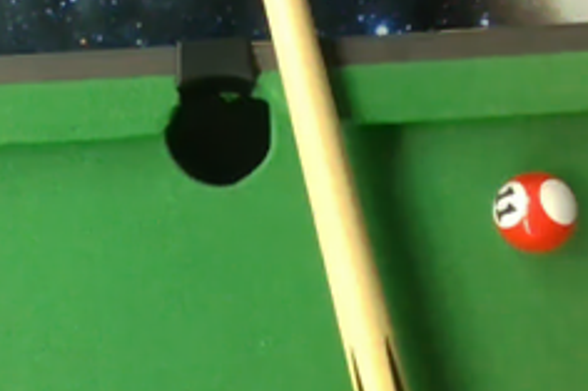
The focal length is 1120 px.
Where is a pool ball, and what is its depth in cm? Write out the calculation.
Pixel: (536, 202)
Opposite edges: (494, 212), (576, 212)
Apparent size = 576 - 494 = 82 px
Physical size: about 2.4 cm
Depth = focal length * physical size / apparent size = 1120 * 2.4 / 82 = 32.8 cm
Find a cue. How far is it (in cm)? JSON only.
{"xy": [307, 90], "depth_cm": 33.9}
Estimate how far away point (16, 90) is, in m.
0.35
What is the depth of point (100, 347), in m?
0.36
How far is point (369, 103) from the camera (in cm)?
35.0
